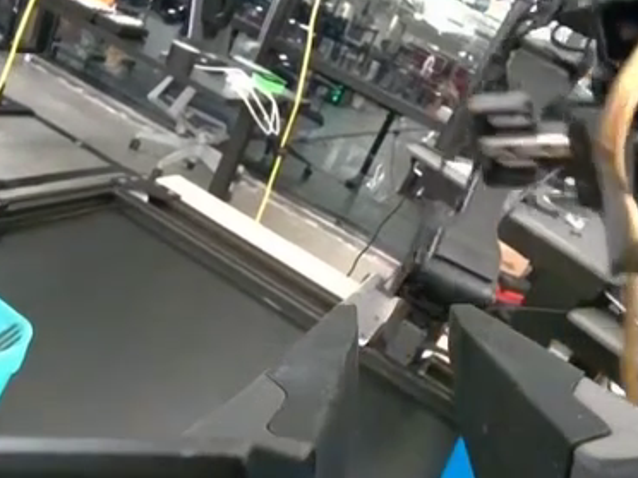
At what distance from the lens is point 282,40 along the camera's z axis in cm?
338.5

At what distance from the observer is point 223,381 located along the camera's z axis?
44.6 cm

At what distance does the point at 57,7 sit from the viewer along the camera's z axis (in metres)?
2.074

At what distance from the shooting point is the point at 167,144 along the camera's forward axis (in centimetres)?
339.2

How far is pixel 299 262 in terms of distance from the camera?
0.680 metres

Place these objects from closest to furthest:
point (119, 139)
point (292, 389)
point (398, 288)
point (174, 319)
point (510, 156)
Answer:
1. point (292, 389)
2. point (510, 156)
3. point (174, 319)
4. point (398, 288)
5. point (119, 139)

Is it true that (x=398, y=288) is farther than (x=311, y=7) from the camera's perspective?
No

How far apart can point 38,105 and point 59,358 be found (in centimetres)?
330.7

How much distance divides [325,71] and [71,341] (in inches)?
122.53

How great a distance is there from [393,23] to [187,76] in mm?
1671

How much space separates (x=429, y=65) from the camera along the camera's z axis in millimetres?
3258

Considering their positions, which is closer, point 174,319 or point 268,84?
point 174,319

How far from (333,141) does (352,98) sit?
292mm

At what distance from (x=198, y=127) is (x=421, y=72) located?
1.344m

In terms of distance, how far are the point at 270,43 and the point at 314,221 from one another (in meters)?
1.116

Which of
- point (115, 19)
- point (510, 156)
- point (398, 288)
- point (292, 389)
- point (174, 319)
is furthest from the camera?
point (115, 19)

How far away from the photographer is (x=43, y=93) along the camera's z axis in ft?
11.357

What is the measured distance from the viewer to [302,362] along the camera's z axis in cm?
7.8

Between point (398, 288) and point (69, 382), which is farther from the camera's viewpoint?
point (398, 288)

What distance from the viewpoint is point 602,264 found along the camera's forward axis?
0.834 meters

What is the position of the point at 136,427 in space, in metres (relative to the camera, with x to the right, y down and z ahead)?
(-0.119, 0.123, 0.370)

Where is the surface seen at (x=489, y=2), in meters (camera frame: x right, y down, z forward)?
(0.981, -1.359, 3.101)

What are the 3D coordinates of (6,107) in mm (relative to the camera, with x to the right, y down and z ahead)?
(-1654, -701, 3006)
